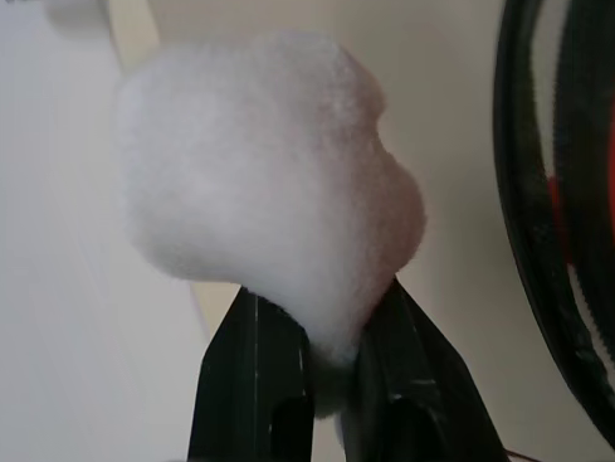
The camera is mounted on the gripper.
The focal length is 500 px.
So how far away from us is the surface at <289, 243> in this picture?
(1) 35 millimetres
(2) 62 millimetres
2
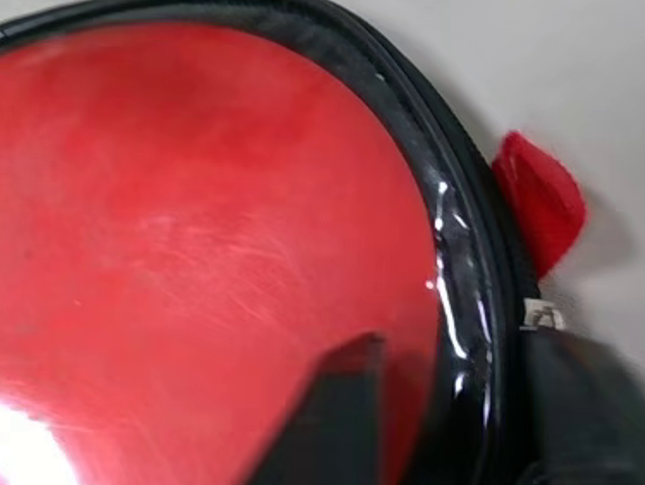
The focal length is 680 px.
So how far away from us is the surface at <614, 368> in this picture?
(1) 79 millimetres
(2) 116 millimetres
1
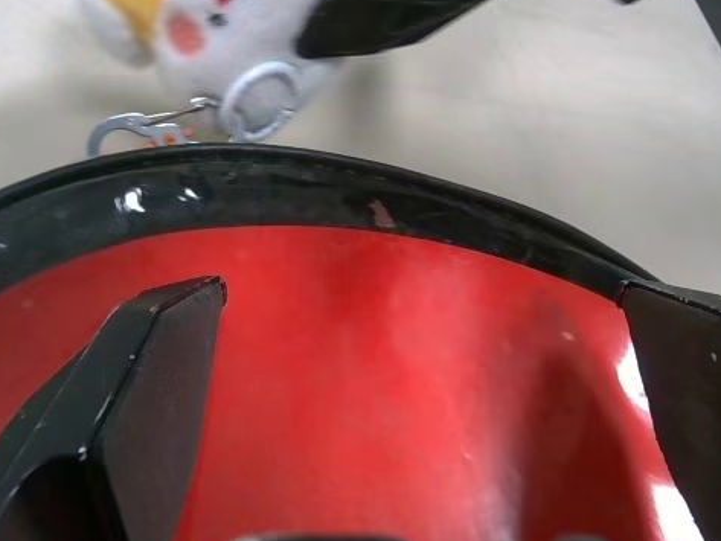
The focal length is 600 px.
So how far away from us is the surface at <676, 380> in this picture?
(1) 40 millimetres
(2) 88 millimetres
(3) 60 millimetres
2
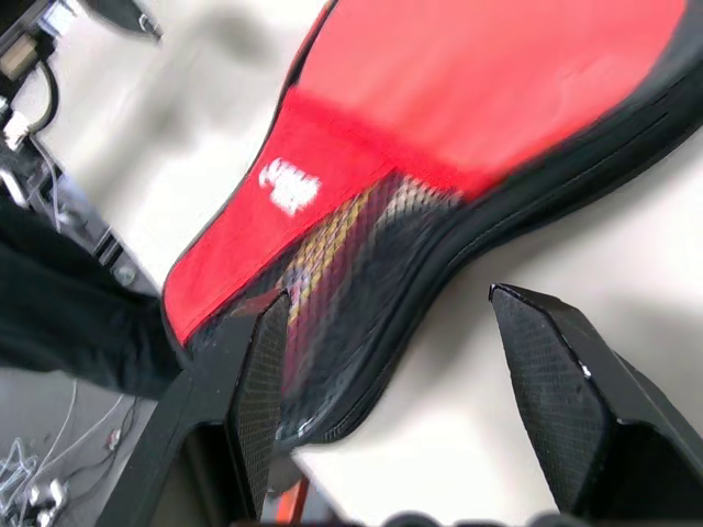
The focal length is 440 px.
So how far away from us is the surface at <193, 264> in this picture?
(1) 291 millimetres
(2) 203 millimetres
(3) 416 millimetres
2
